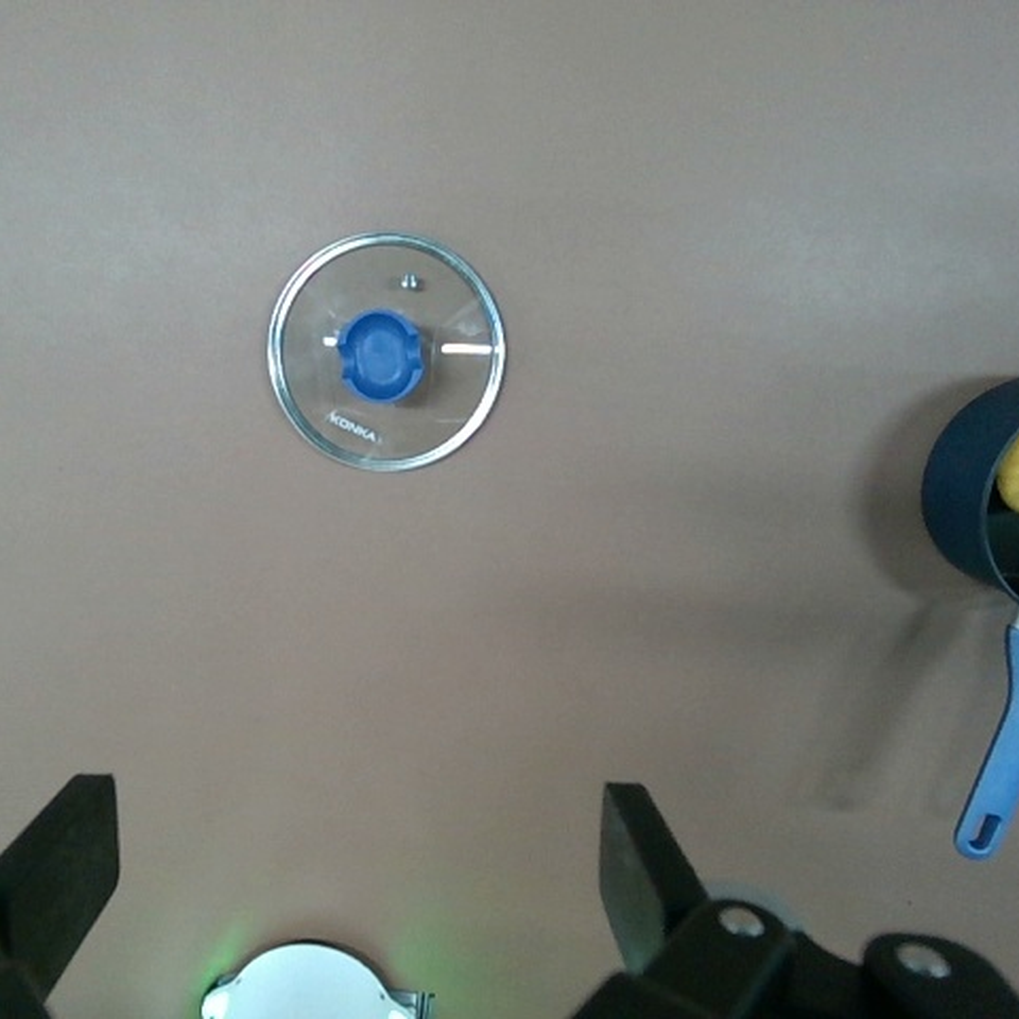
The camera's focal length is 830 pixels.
**is the blue knob seen at (378,344) thinner than 1 inch across**
No

